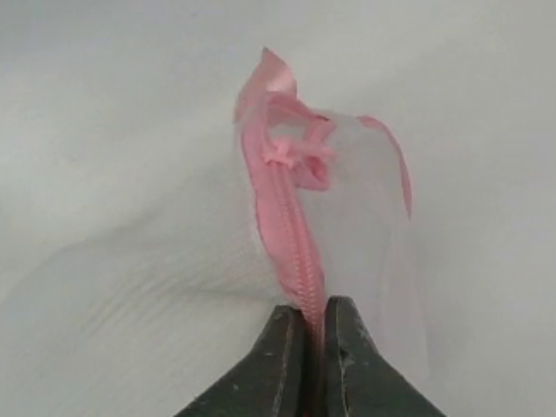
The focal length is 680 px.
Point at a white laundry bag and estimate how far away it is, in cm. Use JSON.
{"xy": [112, 337], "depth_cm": 33.9}
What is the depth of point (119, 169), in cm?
37.4
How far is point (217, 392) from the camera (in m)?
0.094
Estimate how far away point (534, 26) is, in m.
0.442
